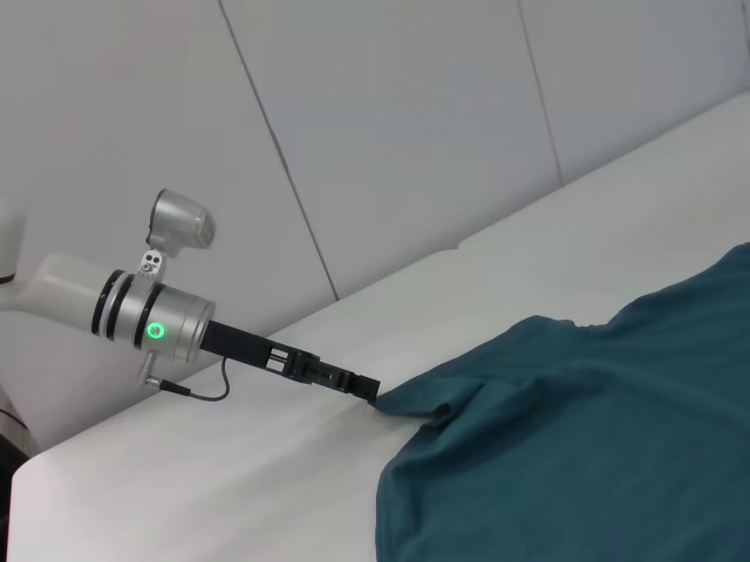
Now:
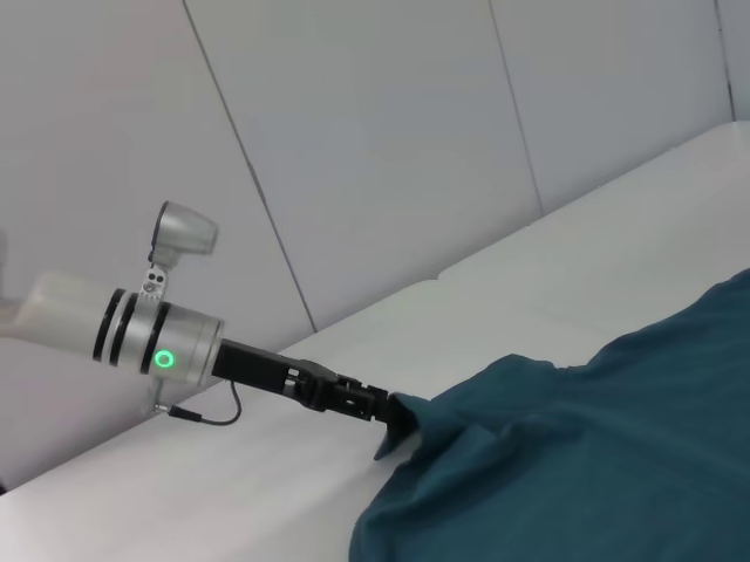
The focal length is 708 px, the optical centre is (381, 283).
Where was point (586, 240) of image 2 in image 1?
[606, 208]
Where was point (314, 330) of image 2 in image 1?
[336, 298]
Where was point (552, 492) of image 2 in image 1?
[574, 440]
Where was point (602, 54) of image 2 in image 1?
[623, 22]
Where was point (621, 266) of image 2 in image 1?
[642, 231]
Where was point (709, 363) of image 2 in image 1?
[730, 320]
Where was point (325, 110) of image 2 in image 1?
[346, 79]
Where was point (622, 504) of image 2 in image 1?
[644, 450]
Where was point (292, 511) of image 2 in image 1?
[319, 463]
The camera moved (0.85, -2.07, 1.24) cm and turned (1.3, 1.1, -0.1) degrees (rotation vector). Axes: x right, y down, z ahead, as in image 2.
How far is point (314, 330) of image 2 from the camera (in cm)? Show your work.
Same point in image 1: (336, 298)
Lens distortion: small
With the camera's turn undone = (336, 298) rotated by (-1.3, -1.1, 0.1) degrees = (322, 314)
Shift in y = 314 - 330 = -16 px
Pixels from centre = 314 - 283 = 31 px
Depth = (focal length * move down - pixels from centre * move ahead) / shift = (708 * (-2.07) - 31 * 1.24) / (-16) = (-1465.56 - 38.44) / (-16) = -1504 / (-16) = 94.0 cm
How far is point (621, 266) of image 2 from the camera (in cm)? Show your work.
Same point in image 1: (642, 231)
Lens distortion: small
With the camera's turn undone = (642, 231) rotated by (-1.3, -1.1, 0.1) degrees = (626, 248)
Shift in y = 248 - 266 = -18 px
Pixels from centre = 248 - 283 = -35 px
Depth = (focal length * move down - pixels from centre * move ahead) / shift = (708 * (-2.07) - (-35) * 1.24) / (-18) = (-1465.56 - (-43.4)) / (-18) = -1422.16 / (-18) = 79.0 cm
